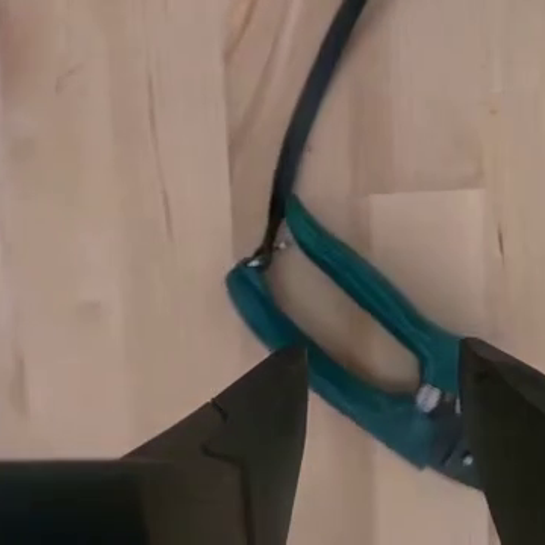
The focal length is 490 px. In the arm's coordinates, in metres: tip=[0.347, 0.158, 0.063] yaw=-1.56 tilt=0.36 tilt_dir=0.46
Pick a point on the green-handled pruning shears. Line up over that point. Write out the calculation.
Green-handled pruning shears: at (359, 295)
Spot straight below the gripper: (397, 322)
Error right in the image ≈ -0.014 m
Error up in the image ≈ 0.008 m
Image right, in the arm's axes = (cos(yaw), sin(yaw)) = (cos(-1.56), sin(-1.56)) = (0.011, -1.000)
Image up, in the arm's axes = (-sin(yaw), cos(yaw)) = (1.000, 0.011)
Move = error right × image right + error up × image up = -0.014 × (0.011, -1.000) + 0.008 × (1.000, 0.011) = (0.008, 0.014) m
Target = tip + move = (0.347, 0.158) + (0.008, 0.014) = (0.355, 0.172) m
Distance to move = √(0.008² + 0.014²) = 0.016 m
Lined up before moving (within 0.02 m)? 0.016 < 0.02, so yes
